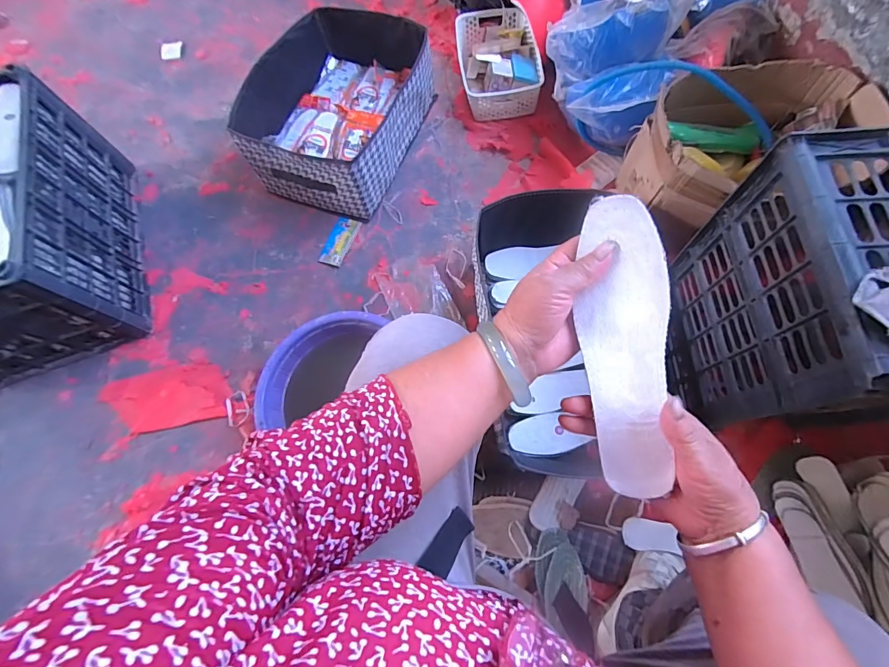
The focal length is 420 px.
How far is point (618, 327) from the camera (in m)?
0.321
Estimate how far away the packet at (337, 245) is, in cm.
95.6
